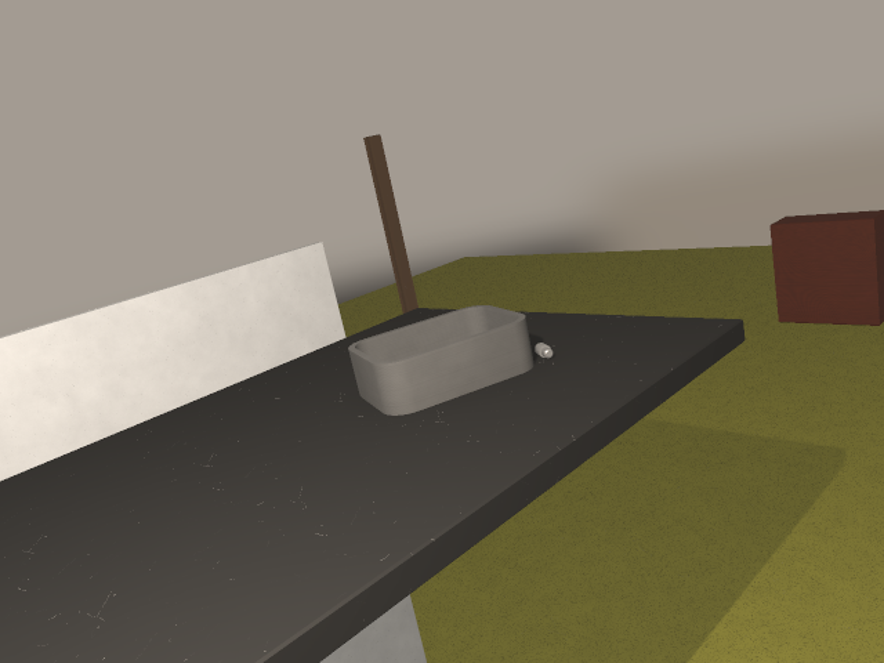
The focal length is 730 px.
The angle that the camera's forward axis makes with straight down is 75°.
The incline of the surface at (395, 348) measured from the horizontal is 90°.
